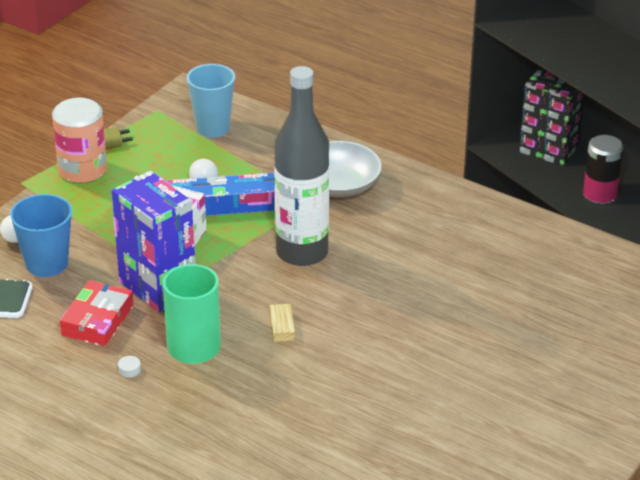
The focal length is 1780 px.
The spot at pixel (542,10) is how far from the camera?
Answer:
roughly 11.4 ft
What's the length of the vector from the cup located at (43,233) to the can located at (79,140)?
Answer:
roughly 0.8 ft
what is distance of the cap located at (129,366) to the camera
Answer:
roughly 7.7 ft
From where this photo was taken, how far away is the can located at (79,140)?
Answer:
roughly 8.6 ft
From the cap located at (129,366), how far is the spot at pixel (562,196)?
Answer:
roughly 4.5 ft
